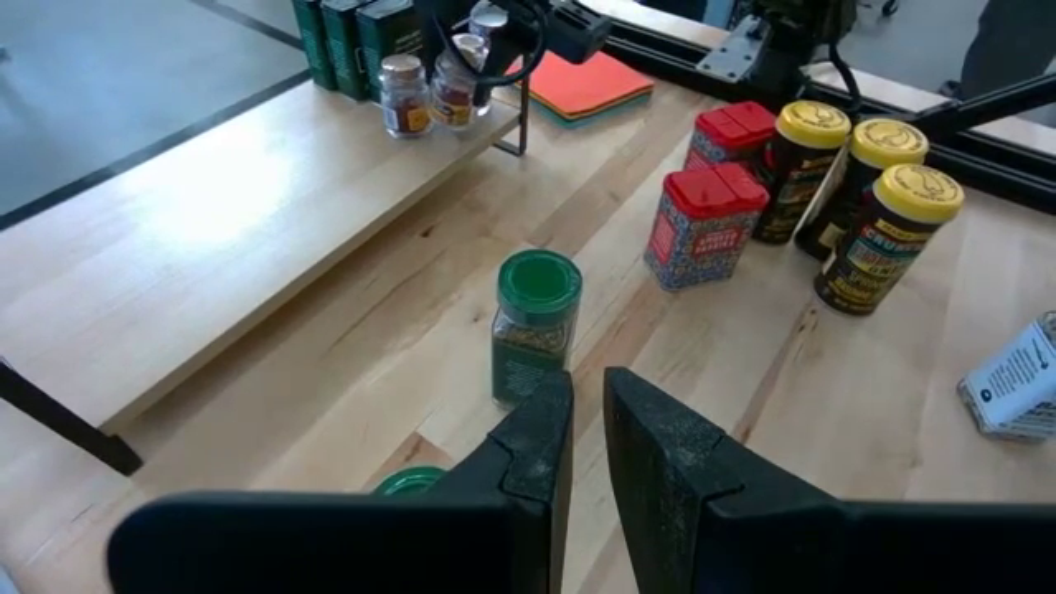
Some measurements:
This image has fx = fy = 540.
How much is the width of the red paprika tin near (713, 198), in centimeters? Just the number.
6.9
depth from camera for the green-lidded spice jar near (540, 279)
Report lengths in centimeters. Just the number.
27.8
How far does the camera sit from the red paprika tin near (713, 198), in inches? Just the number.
14.3
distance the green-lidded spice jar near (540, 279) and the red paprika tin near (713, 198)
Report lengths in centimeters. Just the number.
15.9
